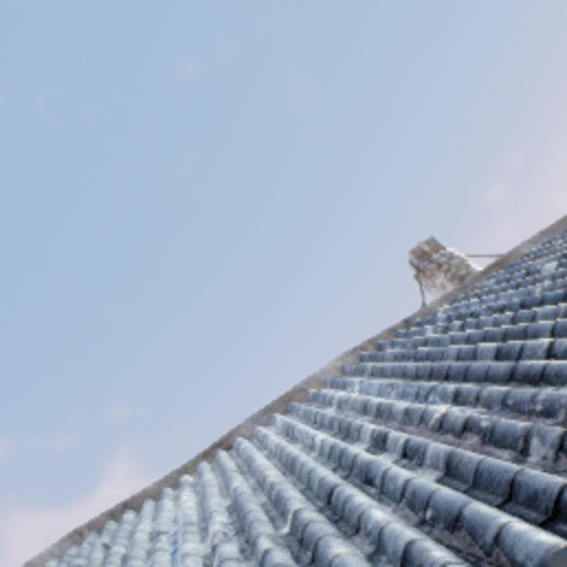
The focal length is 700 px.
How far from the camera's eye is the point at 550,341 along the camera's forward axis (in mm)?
3115

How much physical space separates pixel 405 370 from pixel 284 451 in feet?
3.02

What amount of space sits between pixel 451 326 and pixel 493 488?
293 cm

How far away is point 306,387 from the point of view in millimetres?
6091

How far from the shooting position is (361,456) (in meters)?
3.10

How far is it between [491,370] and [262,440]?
234 cm

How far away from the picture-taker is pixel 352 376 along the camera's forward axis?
18.5 feet

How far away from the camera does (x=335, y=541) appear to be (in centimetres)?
230

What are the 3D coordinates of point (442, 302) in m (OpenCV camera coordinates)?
(1.37, 0.23, 6.36)

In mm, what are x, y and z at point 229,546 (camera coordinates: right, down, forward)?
(-243, 1188, 2989)

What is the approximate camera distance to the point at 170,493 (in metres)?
5.48

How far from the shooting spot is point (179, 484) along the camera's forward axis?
5.72 metres

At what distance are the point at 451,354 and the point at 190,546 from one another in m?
1.85

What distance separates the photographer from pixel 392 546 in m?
2.04

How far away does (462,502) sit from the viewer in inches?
79.2

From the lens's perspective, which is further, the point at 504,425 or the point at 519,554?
the point at 504,425

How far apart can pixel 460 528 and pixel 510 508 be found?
148 mm

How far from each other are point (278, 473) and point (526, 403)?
1696 millimetres

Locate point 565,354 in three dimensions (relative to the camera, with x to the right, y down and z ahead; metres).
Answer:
(1.14, 0.32, 2.97)
